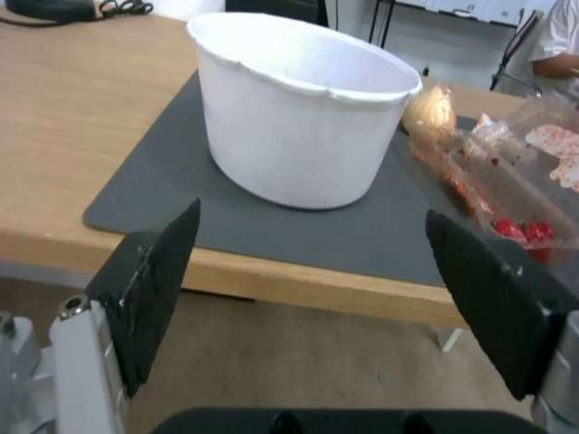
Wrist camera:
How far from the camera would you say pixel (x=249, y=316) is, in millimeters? 1175 millimeters
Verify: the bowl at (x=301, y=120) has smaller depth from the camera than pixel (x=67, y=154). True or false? True
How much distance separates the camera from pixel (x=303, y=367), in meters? 1.063 meters
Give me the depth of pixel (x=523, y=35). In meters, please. 1.813 meters
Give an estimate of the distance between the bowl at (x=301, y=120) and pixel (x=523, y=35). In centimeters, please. 229.5 centimeters
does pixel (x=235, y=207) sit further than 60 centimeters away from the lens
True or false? False
